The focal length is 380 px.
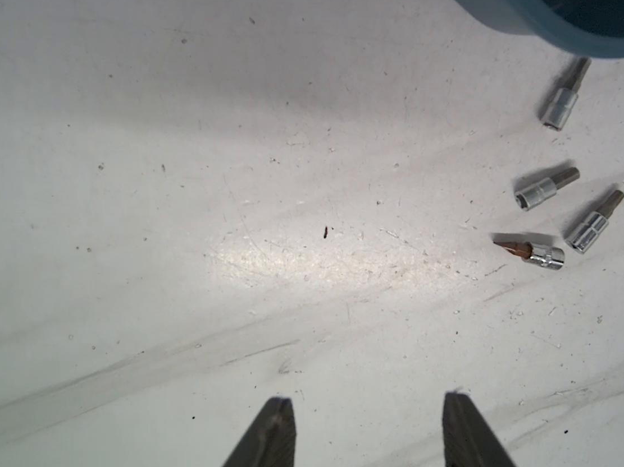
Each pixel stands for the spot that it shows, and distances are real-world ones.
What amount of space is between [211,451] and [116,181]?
0.496ft

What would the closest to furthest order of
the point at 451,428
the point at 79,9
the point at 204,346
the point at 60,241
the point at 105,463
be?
the point at 451,428 → the point at 79,9 → the point at 60,241 → the point at 204,346 → the point at 105,463

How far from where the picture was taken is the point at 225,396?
218 mm

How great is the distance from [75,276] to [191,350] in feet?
0.205

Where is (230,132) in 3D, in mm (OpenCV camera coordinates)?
(-34, -41, 164)

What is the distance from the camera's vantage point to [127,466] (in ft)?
0.754

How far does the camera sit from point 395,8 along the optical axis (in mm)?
148

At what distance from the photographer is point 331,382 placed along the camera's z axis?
0.222 m

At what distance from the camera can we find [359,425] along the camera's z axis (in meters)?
0.237

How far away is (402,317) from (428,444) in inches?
3.78

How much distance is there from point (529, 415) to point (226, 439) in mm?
193

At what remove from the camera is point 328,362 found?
21.6 cm

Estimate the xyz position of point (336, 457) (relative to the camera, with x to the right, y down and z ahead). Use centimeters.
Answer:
(1.7, 12.7, 24.5)

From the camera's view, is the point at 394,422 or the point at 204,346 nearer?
the point at 204,346

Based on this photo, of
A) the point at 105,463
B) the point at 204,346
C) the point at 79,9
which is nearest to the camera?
the point at 79,9

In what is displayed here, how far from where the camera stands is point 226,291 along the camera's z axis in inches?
7.62

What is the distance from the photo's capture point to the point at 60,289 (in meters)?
0.186

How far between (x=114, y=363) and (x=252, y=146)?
0.123 m

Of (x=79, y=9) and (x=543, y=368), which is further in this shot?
(x=543, y=368)

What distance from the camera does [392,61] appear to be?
156 millimetres

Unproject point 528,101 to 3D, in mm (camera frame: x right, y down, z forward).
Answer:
(104, -60, 167)

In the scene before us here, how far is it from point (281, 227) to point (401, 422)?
14.3cm

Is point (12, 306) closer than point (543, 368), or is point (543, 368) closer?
point (12, 306)
